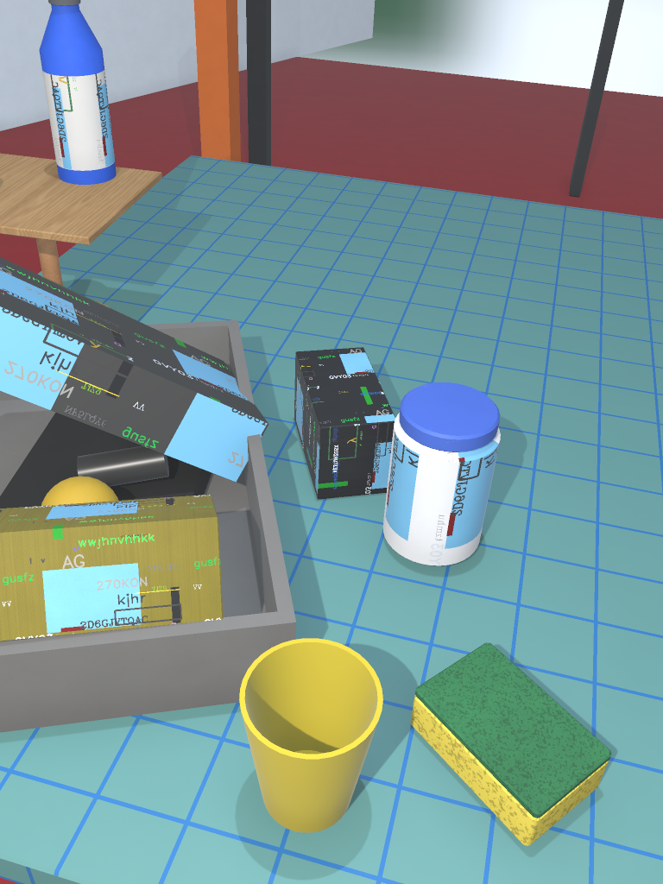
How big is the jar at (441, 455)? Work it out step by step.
Actual size ~ 14.7 cm
Opposite edges: (420, 562), (456, 383)
Apparent size = sqrt((456 - 420)**2 + (562 - 383)**2) = 183 px
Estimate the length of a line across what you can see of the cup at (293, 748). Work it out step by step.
Actual size ~ 11.2 cm
Opposite edges: (270, 815), (331, 641)
Apparent size = sqrt((331 - 270)**2 + (815 - 641)**2) = 184 px
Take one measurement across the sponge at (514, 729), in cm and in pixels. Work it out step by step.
Actual size ~ 7.7 cm
Opposite edges: (462, 779), (550, 696)
Apparent size = sqrt((550 - 462)**2 + (779 - 696)**2) = 121 px
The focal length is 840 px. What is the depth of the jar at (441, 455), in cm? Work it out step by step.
Depth = focal length * actual size / apparent size = 840 * 14.7 / 183 = 67.5 cm
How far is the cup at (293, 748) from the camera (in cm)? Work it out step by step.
Depth = focal length * actual size / apparent size = 840 * 11.2 / 184 = 51.1 cm
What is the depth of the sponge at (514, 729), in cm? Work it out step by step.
Depth = focal length * actual size / apparent size = 840 * 7.7 / 121 = 53.5 cm
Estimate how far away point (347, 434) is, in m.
0.705
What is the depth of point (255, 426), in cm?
68.7
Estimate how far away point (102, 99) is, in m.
0.851
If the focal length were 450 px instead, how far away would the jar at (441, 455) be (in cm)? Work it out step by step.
Depth = focal length * actual size / apparent size = 450 * 14.7 / 183 = 36.1 cm
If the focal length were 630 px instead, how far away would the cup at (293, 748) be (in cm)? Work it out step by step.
Depth = focal length * actual size / apparent size = 630 * 11.2 / 184 = 38.3 cm
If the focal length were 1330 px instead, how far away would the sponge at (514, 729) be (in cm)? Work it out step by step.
Depth = focal length * actual size / apparent size = 1330 * 7.7 / 121 = 84.6 cm
